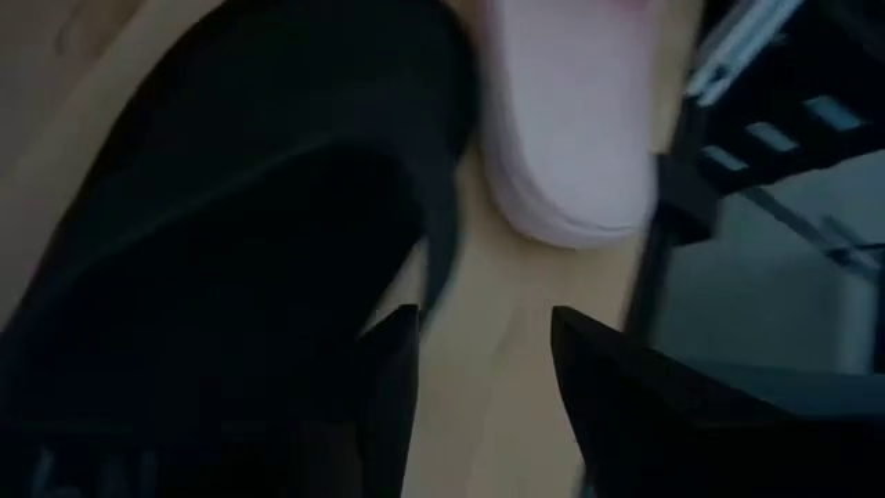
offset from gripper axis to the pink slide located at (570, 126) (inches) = 1.7 to the right; 1.6 up
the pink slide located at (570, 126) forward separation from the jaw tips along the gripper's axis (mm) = 107
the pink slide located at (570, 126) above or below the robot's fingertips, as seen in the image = above
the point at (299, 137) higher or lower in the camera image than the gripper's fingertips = higher
